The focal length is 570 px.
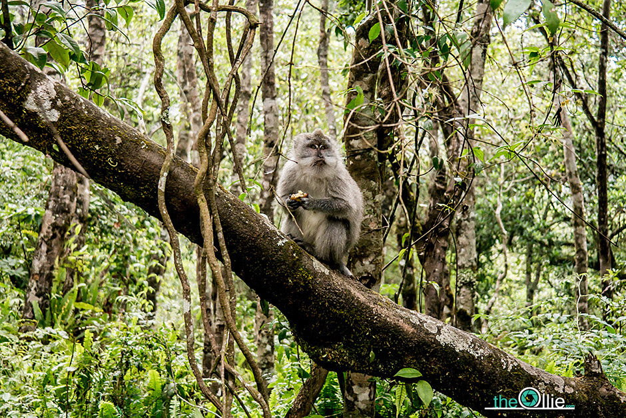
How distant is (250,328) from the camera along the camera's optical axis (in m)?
12.0

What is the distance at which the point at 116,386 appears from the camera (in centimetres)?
536

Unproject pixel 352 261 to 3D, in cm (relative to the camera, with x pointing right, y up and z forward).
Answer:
(32, -41, 452)

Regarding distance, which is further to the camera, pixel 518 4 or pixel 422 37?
pixel 422 37

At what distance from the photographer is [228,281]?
8.05 ft

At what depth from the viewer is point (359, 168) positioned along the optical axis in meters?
4.61

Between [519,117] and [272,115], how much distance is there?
22.6 feet

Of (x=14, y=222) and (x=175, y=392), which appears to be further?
(x=14, y=222)

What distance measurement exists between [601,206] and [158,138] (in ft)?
38.7

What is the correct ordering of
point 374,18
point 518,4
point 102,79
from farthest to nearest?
point 374,18 > point 102,79 > point 518,4

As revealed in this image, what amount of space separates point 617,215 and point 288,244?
10314 millimetres

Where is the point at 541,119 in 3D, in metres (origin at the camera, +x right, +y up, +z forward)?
(5.54, 2.17, 13.80)

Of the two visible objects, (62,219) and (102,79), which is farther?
(62,219)

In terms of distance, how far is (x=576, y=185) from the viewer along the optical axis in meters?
8.26

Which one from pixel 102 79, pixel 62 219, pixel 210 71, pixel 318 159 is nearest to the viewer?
pixel 210 71

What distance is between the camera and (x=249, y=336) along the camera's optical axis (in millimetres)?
12438

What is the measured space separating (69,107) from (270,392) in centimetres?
469

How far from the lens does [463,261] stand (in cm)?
734

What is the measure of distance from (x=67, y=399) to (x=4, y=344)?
1.98m

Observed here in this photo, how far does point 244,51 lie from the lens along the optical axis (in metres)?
2.74

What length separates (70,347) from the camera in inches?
277

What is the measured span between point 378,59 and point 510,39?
11534 millimetres

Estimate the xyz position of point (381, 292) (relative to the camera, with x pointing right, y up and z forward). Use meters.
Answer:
(0.57, -0.70, 4.78)
